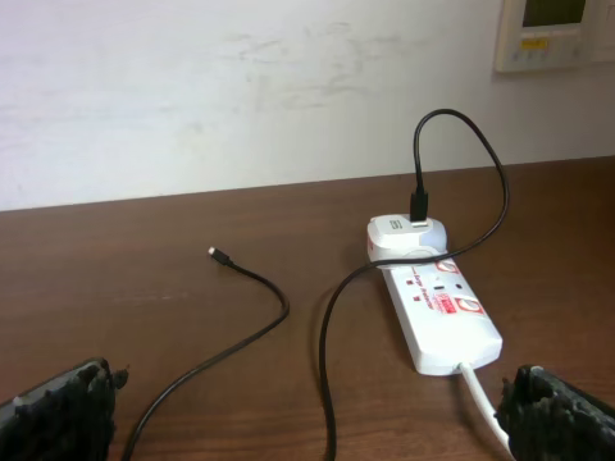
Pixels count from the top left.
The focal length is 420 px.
I want to know how far the white adapter at 451,333 is from the camera.
[A] 0.623 m
[B] 0.303 m
[C] 2.645 m
[D] 1.284 m
B
I need to center on the white adapter at 451,333. Shift left or right?
[A] left
[B] right
B
